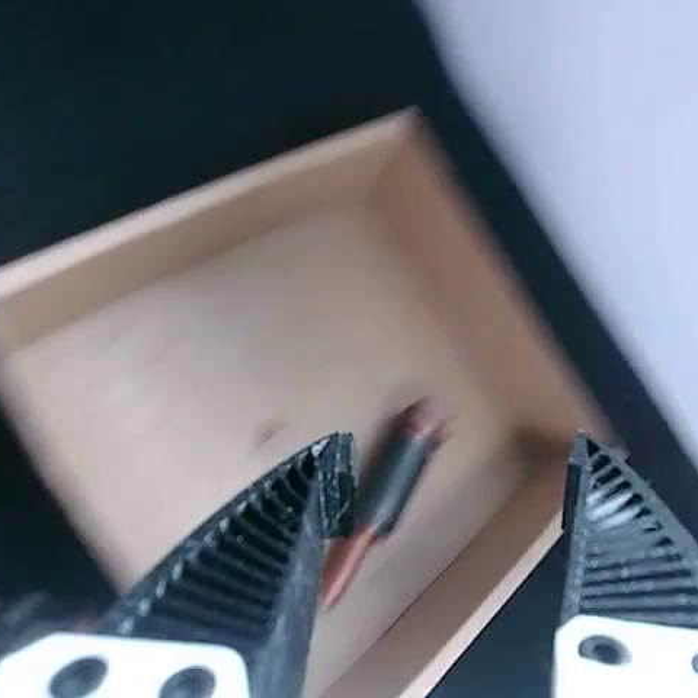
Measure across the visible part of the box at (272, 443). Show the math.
Real size ≈ 17.3 cm
Opposite edges: (95, 552), (519, 292)
Size in the image = sqrt((519 - 95)^2 + (552 - 292)^2) = 497 px
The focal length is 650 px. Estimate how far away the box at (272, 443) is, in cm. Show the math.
Depth = focal length * real size / size in the image = 650 * 17.3 / 497 = 22.6 cm
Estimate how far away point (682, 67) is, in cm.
24.2
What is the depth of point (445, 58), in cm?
30.7
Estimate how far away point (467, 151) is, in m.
0.297
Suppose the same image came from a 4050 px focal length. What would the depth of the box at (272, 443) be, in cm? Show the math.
Depth = focal length * real size / size in the image = 4050 * 17.3 / 497 = 141.0 cm
